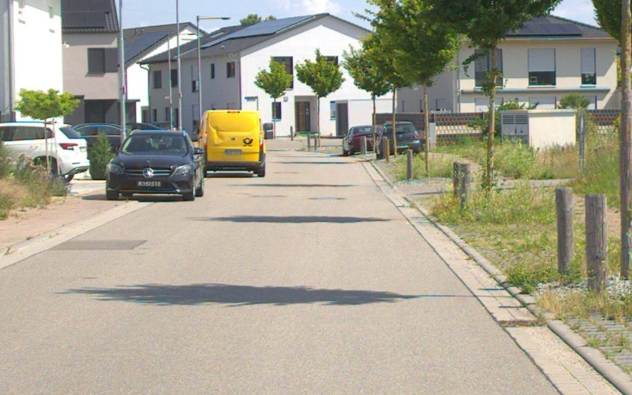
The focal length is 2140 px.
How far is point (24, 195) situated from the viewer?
37.4m

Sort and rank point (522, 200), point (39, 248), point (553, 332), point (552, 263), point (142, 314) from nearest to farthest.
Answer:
point (553, 332), point (142, 314), point (552, 263), point (39, 248), point (522, 200)

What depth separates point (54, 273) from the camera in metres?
21.7

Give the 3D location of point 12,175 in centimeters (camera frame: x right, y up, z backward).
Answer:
(-584, 43, -4134)

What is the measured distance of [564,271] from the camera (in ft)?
66.1

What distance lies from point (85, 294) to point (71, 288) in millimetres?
842

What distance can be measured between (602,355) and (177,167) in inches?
1183

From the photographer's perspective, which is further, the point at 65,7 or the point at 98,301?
the point at 65,7

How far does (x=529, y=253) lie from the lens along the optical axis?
80.0 feet

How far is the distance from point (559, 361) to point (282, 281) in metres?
7.15

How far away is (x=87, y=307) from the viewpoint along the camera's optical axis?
702 inches

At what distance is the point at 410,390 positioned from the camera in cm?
1232

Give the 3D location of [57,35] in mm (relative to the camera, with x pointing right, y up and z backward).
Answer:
(-7763, 4830, -64373)

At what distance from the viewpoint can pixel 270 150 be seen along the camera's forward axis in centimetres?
6331

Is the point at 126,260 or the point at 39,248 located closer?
the point at 126,260

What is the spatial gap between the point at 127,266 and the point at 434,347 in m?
8.53

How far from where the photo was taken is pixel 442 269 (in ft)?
73.5

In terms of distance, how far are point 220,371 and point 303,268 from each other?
367 inches

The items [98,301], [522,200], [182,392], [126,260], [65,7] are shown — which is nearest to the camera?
[182,392]

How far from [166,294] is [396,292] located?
2.08 metres

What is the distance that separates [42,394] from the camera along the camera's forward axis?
12100 millimetres

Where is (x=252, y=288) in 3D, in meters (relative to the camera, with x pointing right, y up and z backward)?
(-0.59, -0.84, -19.97)

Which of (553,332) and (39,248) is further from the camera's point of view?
(39,248)
